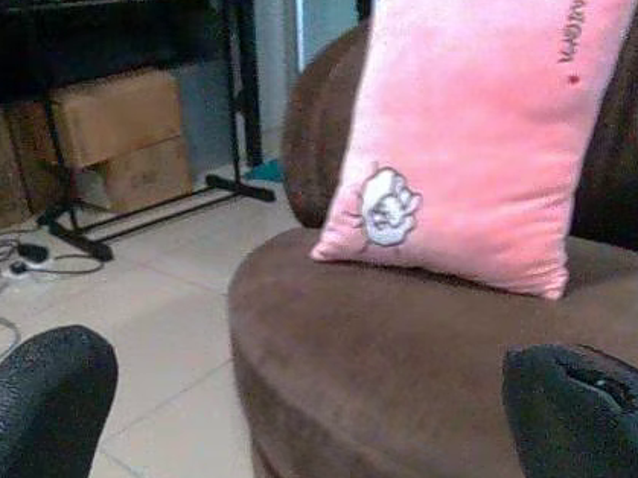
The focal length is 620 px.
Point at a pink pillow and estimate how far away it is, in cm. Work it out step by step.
Pixel: (494, 49)
Opposite edges: (362, 78), (589, 131)
Apparent size = sqrt((589 - 362)^2 + (131 - 78)^2) = 233 px
Physical size ≈ 23.9 cm
Distance = focal length * physical size / apparent size = 620 * 23.9 / 233 = 63.6 cm
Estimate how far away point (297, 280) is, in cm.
74.0
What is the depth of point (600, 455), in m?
0.076
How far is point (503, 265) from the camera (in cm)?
63.8
